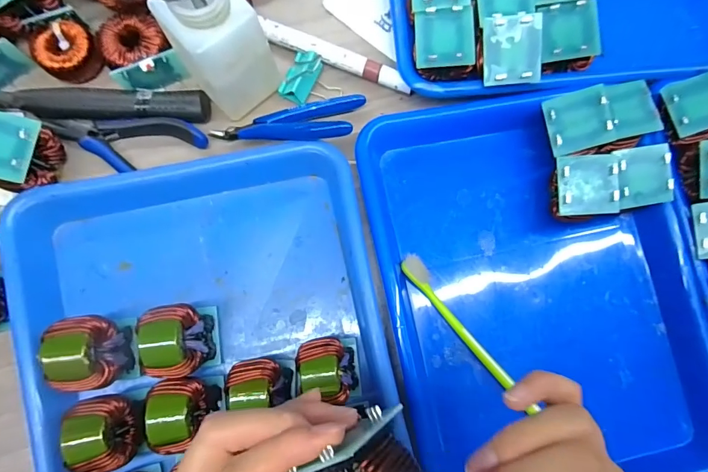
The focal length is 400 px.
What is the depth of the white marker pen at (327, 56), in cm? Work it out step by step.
Edges: (262, 28), (407, 85)
Real span across the line of sight ≈ 13.2 cm
Span in the image = √((407 − 262)² + (85 − 28)²) = 156 px
Distance from the camera = focal length × real span / span in the image = 400 × 13.2 / 156 = 33.8 cm
